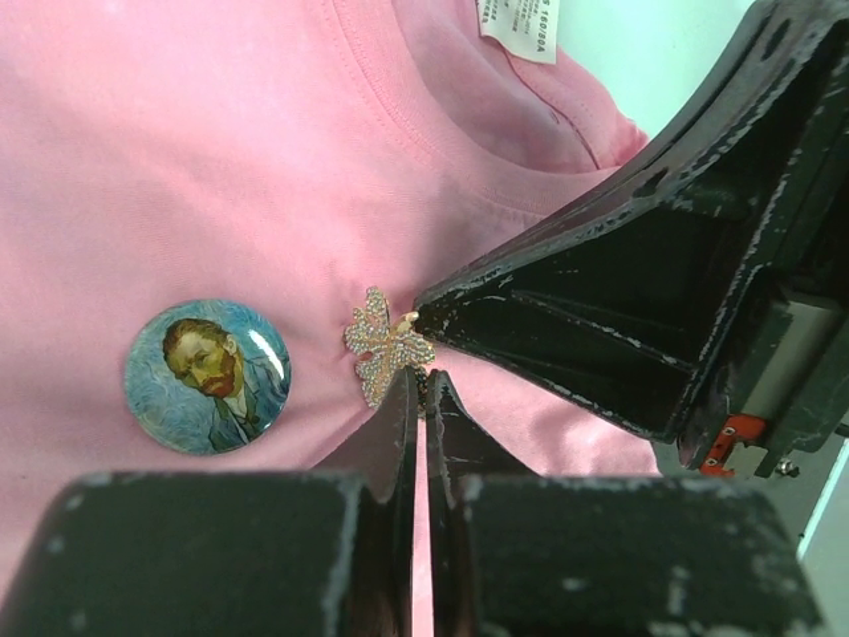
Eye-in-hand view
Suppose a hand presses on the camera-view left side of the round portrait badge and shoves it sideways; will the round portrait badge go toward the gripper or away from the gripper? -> Toward the gripper.
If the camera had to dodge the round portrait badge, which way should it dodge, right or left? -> Right.
